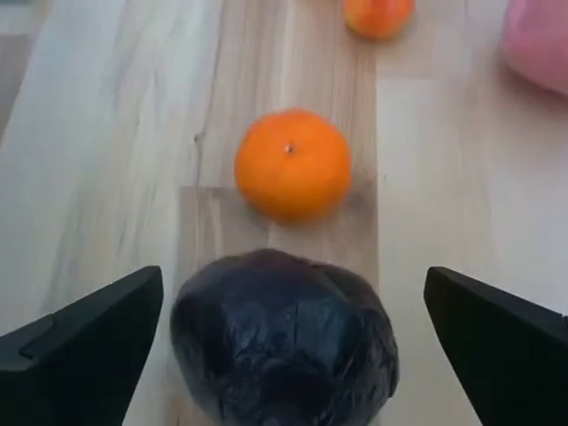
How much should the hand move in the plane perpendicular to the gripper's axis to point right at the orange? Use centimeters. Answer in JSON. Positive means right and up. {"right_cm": 0, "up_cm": 3}
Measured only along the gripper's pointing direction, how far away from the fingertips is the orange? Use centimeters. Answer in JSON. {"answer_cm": 4}
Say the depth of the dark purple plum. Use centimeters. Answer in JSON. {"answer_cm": 9}
